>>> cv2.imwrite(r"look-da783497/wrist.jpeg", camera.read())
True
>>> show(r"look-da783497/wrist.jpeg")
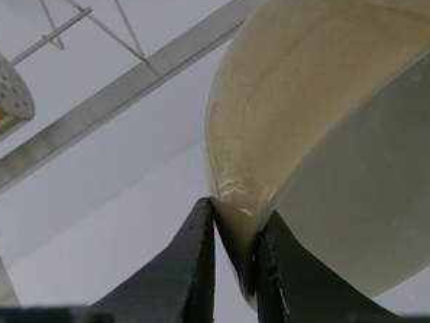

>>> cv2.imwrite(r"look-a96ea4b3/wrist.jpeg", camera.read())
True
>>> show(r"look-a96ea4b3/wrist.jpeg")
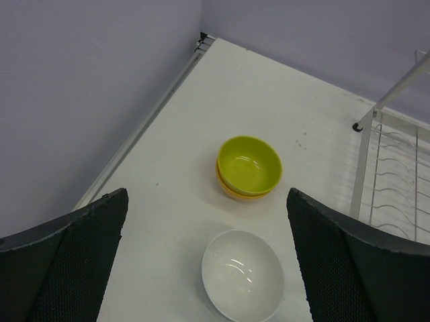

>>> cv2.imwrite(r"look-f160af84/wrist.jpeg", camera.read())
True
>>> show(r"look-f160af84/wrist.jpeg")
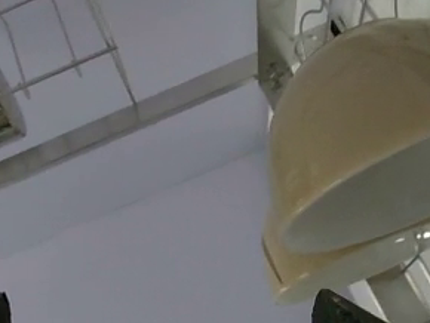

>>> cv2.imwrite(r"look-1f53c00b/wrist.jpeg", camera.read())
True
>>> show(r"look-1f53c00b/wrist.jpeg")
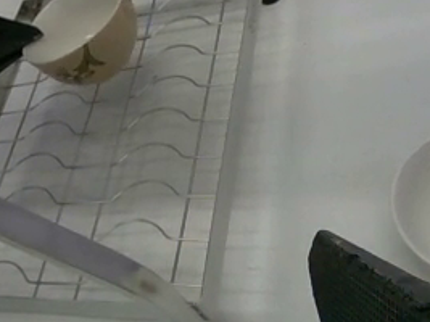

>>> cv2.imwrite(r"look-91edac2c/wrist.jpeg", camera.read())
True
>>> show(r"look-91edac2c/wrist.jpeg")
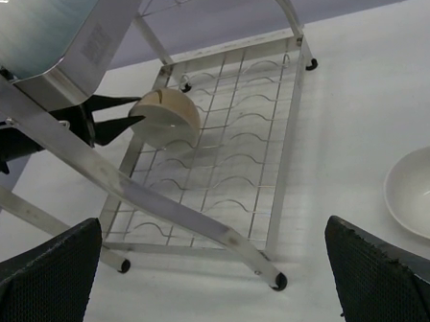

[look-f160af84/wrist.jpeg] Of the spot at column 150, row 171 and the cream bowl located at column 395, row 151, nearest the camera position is the cream bowl located at column 395, row 151.
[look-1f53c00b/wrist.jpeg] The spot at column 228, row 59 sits 60.1 centimetres from the camera.
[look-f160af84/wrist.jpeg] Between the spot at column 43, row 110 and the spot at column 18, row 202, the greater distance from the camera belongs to the spot at column 18, row 202.
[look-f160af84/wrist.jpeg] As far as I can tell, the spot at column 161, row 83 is 67.9 centimetres from the camera.
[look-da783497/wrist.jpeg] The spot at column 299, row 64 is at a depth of 11.8 centimetres.
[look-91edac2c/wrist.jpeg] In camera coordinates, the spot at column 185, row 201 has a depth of 55.5 centimetres.
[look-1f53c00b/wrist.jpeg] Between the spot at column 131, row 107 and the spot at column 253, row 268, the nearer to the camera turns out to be the spot at column 253, row 268.
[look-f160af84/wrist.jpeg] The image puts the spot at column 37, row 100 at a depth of 61.7 centimetres.
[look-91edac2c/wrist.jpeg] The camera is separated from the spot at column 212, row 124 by 62.4 centimetres.
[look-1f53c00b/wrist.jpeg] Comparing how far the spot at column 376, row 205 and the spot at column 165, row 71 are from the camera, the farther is the spot at column 165, row 71.
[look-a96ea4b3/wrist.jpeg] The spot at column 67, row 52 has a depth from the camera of 32.4 centimetres.
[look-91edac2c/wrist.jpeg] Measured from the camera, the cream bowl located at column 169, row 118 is 56.1 centimetres away.
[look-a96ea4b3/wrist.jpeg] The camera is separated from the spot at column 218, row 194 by 48.6 centimetres.
